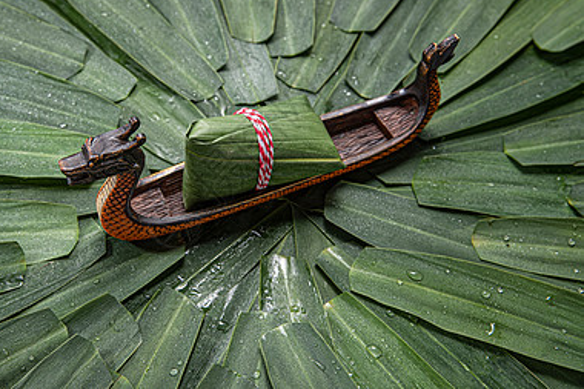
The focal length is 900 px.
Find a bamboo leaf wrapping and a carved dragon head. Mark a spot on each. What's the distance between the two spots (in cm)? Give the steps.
Bamboo leaf wrapping: pixel (240, 151), depth: about 54.6 cm
Carved dragon head: pixel (105, 156), depth: about 50.3 cm
Offset in the image plane: about 7.6 cm
Depth offset = 54.6 - 50.3 = 4.3 cm
Total distance = sqrt(offset in the image plane^2 + depth offset^2) = sqrt(7.6^2 + 4.3^2) = 8.7 cm
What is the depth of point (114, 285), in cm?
54.8
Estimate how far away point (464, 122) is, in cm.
62.4
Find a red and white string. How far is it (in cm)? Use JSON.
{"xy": [262, 145], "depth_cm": 55.3}
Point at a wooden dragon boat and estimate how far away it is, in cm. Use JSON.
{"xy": [166, 186], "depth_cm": 57.8}
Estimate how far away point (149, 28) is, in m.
0.66
